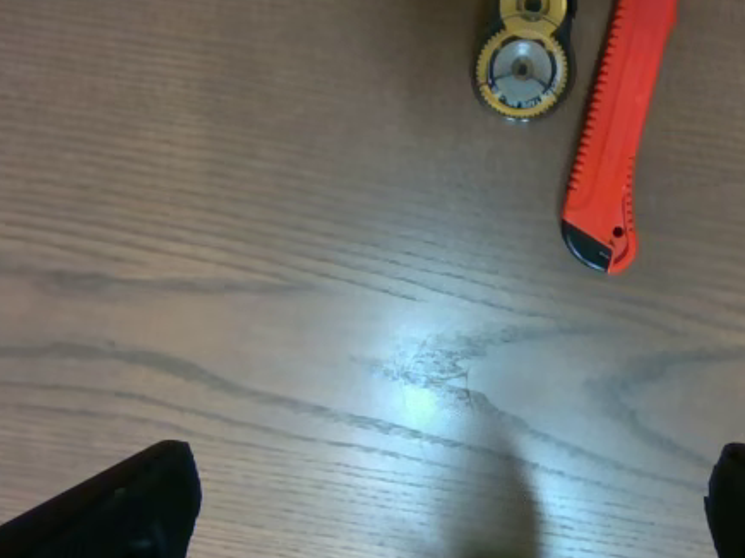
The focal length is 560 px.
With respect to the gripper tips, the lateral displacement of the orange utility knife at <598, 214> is 7 cm right.
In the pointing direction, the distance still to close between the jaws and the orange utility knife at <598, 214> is 17 cm.
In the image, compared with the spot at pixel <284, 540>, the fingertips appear higher.
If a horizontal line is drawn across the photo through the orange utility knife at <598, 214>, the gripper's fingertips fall below it.
